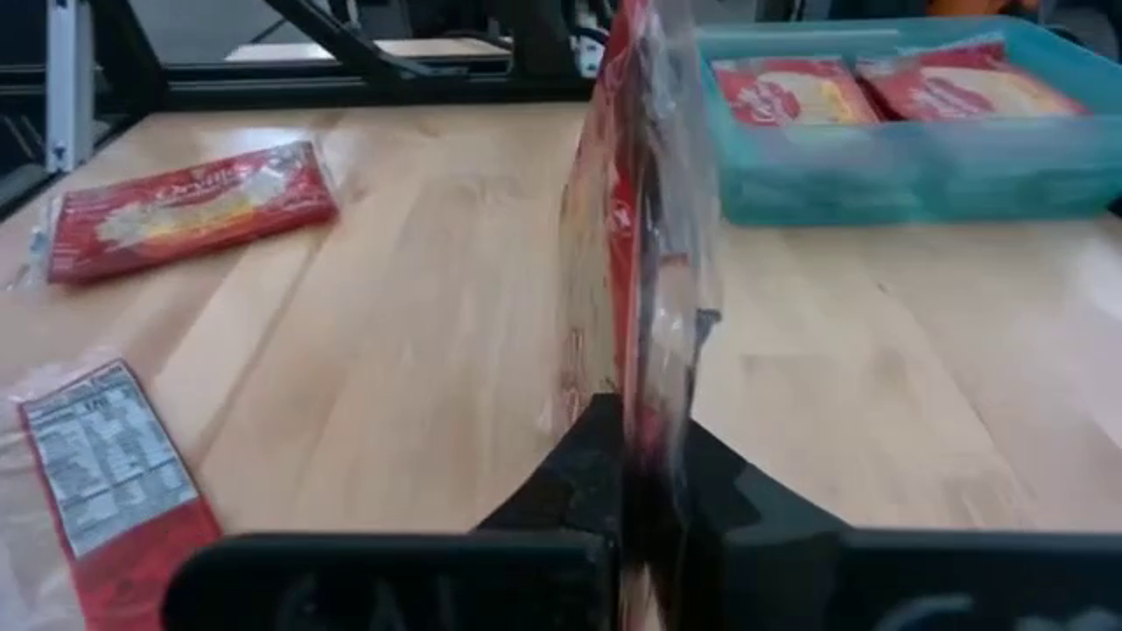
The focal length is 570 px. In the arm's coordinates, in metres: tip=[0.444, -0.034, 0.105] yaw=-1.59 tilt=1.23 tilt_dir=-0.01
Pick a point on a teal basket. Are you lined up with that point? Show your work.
Teal basket: at (1029, 167)
Where the gripper would land if lowered vertically: below the picture
Error right in the picture ~ 0.240 m
Error up in the picture ~ 0.215 m
Picture right, in the arm's axes = (cos(yaw), sin(yaw)) = (cos(-1.59), sin(-1.59)) = (-0.019, -1.000)
Picture up, in the arm's axes = (-sin(yaw), cos(yaw)) = (1.000, -0.019)
Move = error right * picture right + error up * picture up = 0.240 * (-0.019, -1.000) + 0.215 * (1.000, -0.019) = (0.210, -0.244) m
New position = tip + move = (0.444, -0.034) + (0.210, -0.244) = (0.654, -0.278) m
Distance to move = sqrt(0.210**2 + (-0.244)**2) = 0.322 m
Lined up (within 0.02 m)? 0.322 >= 0.02, so no
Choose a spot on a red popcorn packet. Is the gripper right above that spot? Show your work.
Red popcorn packet: at (134, 225)
Where the gripper would land if lowered vertically: below the picture
Error right in the picture ~ -0.278 m
Error up in the picture ~ 0.229 m
Picture right, in the arm's axes = (cos(yaw), sin(yaw)) = (cos(-1.59), sin(-1.59)) = (-0.019, -1.000)
Picture up, in the arm's axes = (-sin(yaw), cos(yaw)) = (1.000, -0.019)
Move = error right * picture right + error up * picture up = -0.278 * (-0.019, -1.000) + 0.229 * (1.000, -0.019) = (0.234, 0.274) m
New position = tip + move = (0.444, -0.034) + (0.234, 0.274) = (0.678, 0.240) m
Distance to move = sqrt(0.234**2 + 0.274**2) = 0.360 m
Lined up (within 0.02 m)? 0.360 >= 0.02, so no
